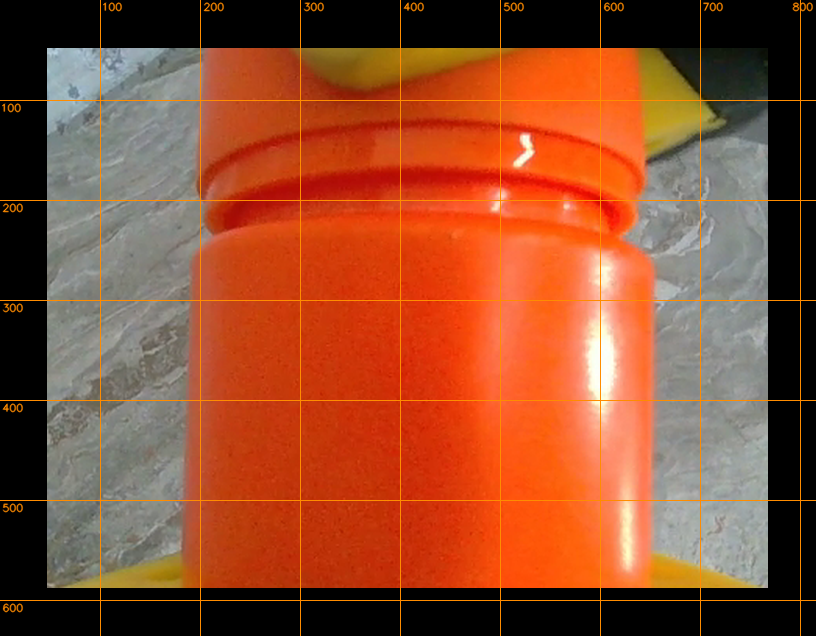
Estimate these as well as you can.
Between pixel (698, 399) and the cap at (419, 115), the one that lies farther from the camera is pixel (698, 399).
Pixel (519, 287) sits 5.2 centimeters from the camera.
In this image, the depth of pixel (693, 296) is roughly 42.7 centimeters.
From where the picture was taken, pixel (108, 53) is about 57.7 centimeters away.
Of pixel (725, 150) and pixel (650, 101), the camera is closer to pixel (650, 101).
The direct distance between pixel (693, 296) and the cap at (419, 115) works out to 42.4 centimeters.
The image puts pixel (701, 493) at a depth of 32.9 centimeters.
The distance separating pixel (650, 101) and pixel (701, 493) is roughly 29.2 centimeters.
